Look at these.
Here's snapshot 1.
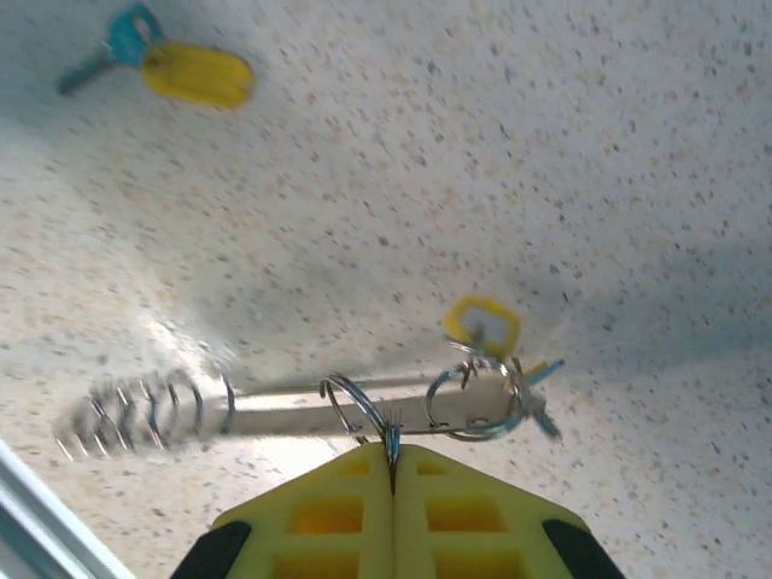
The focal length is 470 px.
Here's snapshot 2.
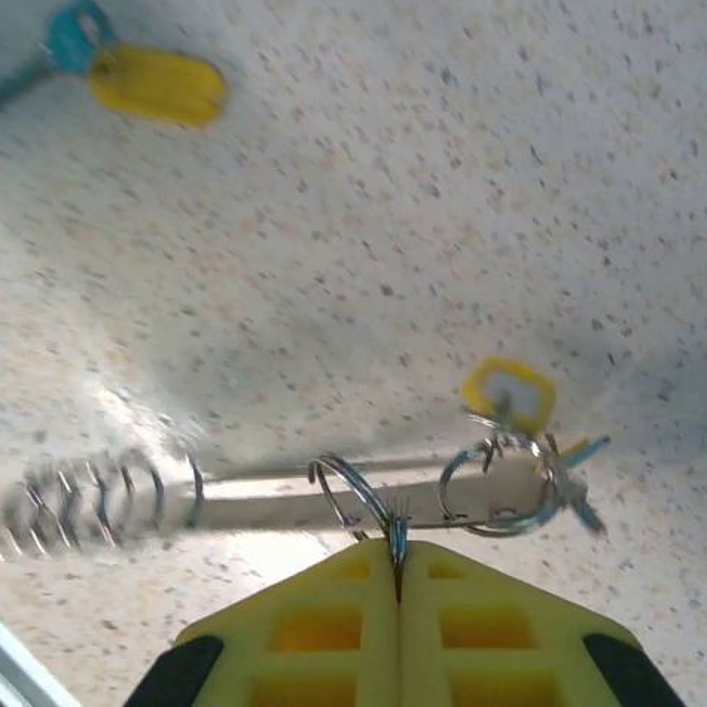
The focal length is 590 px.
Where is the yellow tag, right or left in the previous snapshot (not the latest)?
Left
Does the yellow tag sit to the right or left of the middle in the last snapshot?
Left
